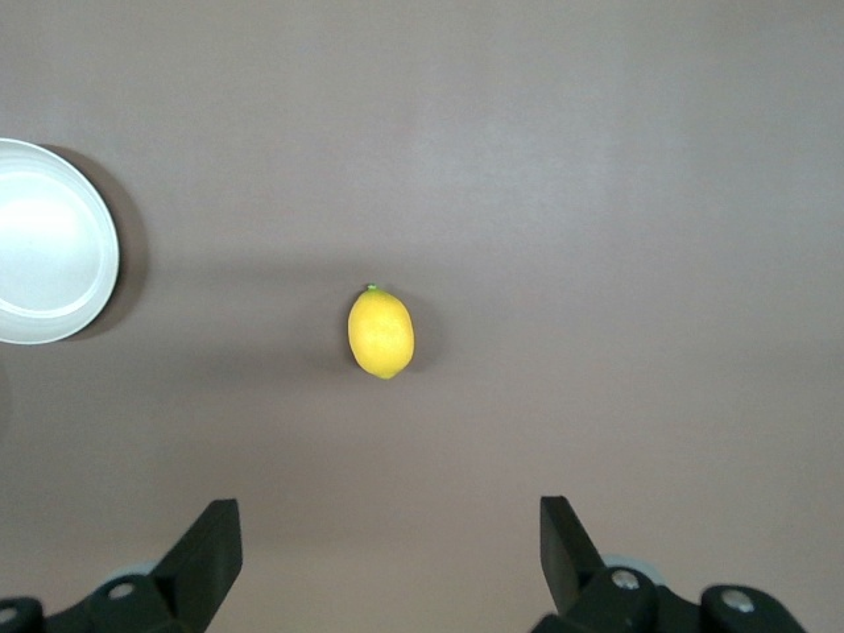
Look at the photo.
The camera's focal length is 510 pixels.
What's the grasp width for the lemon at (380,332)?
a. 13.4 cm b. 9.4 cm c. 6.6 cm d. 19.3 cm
c. 6.6 cm

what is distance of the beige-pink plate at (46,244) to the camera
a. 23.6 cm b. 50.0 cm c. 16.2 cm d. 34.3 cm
b. 50.0 cm

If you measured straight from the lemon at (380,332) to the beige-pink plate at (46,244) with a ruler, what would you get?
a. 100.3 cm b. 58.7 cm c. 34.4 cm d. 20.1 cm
c. 34.4 cm

